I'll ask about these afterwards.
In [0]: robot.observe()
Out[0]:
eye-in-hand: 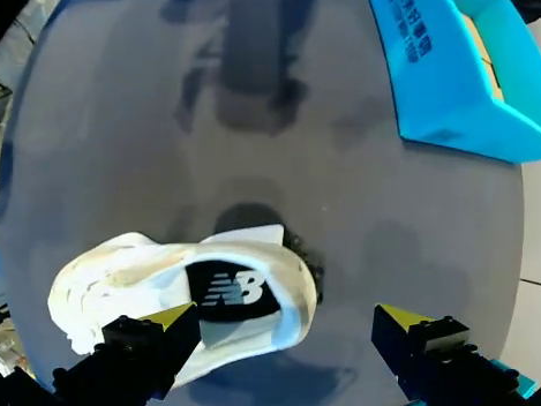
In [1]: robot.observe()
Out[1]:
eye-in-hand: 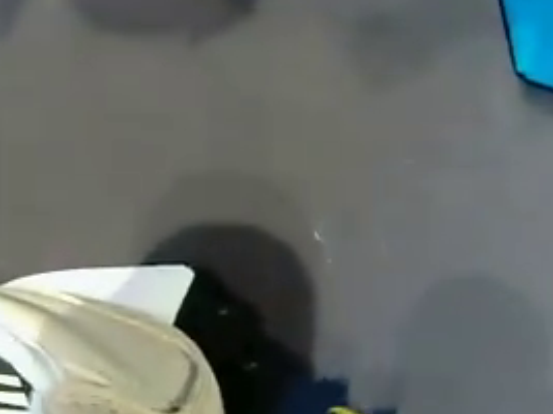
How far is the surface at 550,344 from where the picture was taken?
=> ~171 millimeters
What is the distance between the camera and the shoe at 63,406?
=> ~57 millimeters
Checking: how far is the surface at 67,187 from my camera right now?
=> ~156 millimeters
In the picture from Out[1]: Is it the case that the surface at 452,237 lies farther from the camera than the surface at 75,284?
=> Yep
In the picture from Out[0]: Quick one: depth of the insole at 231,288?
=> ~194 millimeters
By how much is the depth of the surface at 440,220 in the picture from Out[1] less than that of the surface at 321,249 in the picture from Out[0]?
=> 72 millimeters
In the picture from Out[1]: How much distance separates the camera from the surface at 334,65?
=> ~176 millimeters
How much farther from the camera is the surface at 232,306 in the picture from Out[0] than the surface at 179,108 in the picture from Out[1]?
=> 27 millimeters
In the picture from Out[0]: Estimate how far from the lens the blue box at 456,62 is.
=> ~144 millimeters
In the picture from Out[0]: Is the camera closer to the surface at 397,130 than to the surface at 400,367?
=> Nope
